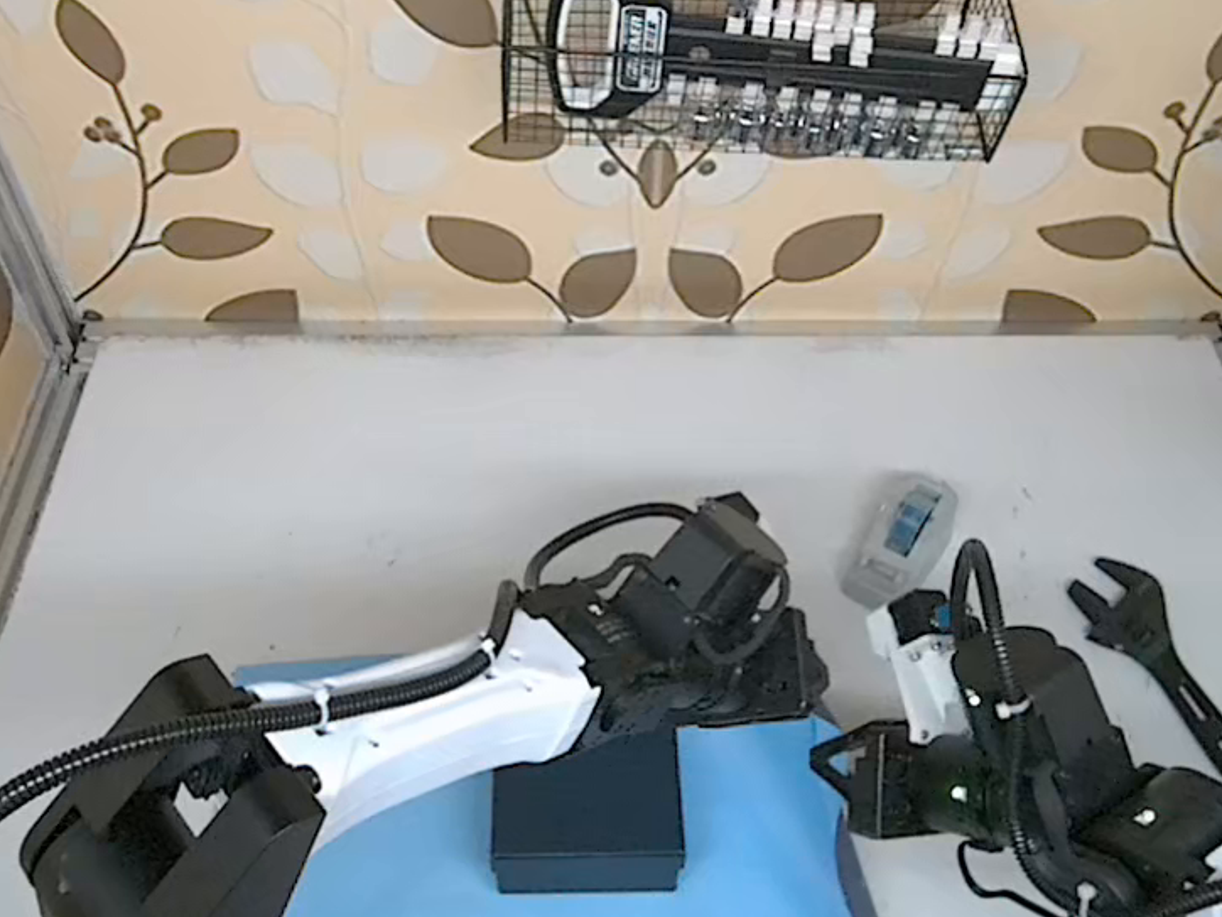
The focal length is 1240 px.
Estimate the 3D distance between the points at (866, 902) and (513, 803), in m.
0.252
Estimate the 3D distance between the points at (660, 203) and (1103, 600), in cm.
51.7
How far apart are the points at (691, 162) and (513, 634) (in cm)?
62.9
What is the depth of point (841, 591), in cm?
104.3
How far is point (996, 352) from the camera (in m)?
1.230
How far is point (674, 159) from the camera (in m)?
1.115
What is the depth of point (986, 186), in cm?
113.3
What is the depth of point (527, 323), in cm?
125.2
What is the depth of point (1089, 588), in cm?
103.0
